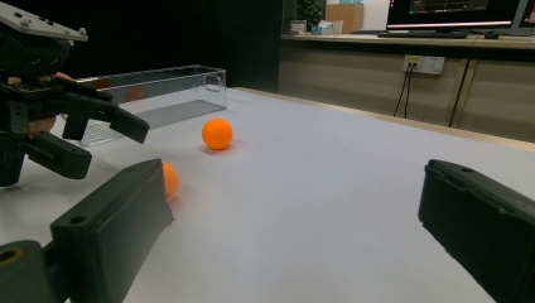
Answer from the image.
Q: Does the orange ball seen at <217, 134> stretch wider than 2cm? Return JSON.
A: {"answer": true}
